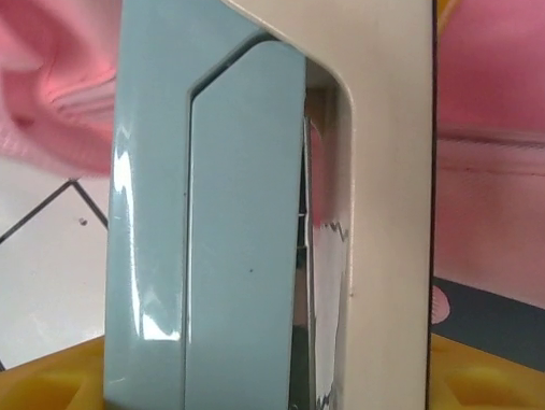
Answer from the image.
* **camera depth of the point at (x=125, y=132) (meters):** 0.062
* **depth reading for the point at (x=283, y=206) (meters):** 0.061
* **range to the point at (x=201, y=175) (meters):** 0.062
* **the point at (x=201, y=175) ↔ the point at (x=125, y=132) distance (meters):** 0.013
* **est. distance the point at (x=367, y=306) to the point at (x=292, y=301) (meters):** 0.010
